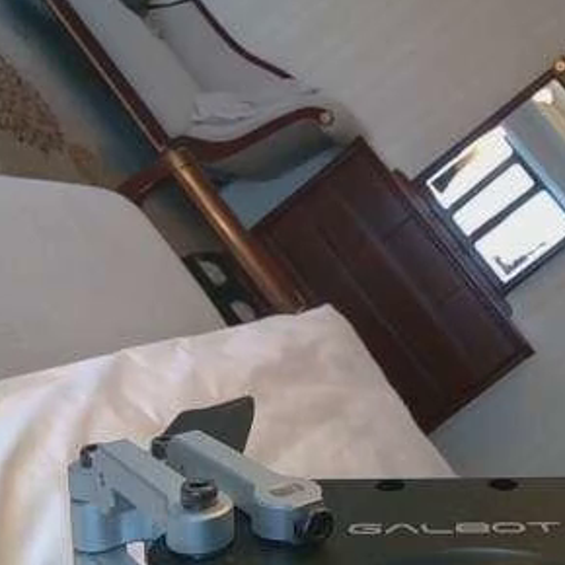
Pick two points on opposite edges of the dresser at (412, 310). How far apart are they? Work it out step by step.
Actual size: about 112.8 cm
Edges: (310, 181), (477, 392)
Size in pixels = sqrt((477 - 310)^2 + (392 - 181)^2) = 269 px
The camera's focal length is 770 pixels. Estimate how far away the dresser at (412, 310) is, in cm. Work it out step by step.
Depth = focal length * actual size / size in pixels = 770 * 112.8 / 269 = 322.9 cm
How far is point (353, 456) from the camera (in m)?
1.210
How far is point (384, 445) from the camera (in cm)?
138.8
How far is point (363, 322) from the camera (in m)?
3.261
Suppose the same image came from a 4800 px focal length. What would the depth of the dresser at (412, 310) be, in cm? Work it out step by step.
Depth = focal length * actual size / size in pixels = 4800 * 112.8 / 269 = 2012.8 cm
